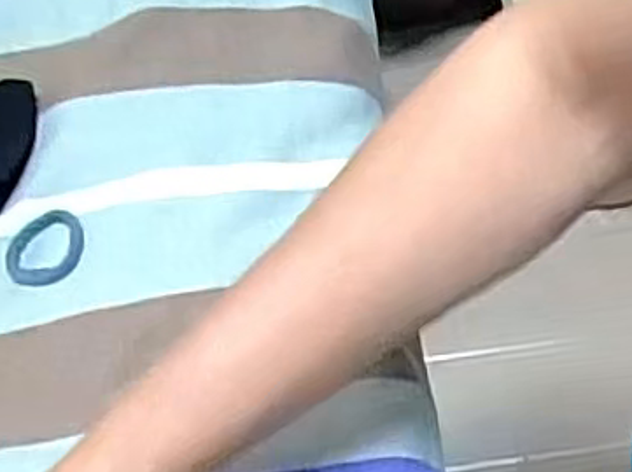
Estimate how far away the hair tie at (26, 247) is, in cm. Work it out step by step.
Opposite edges: (6, 250), (84, 250)
True span: about 3.8 cm
Span in the image = 84 - 6 = 78 px
Focal length: about 1030 px
Distance from the camera = focal length * true span / span in the image = 1030 * 3.8 / 78 = 50.2 cm
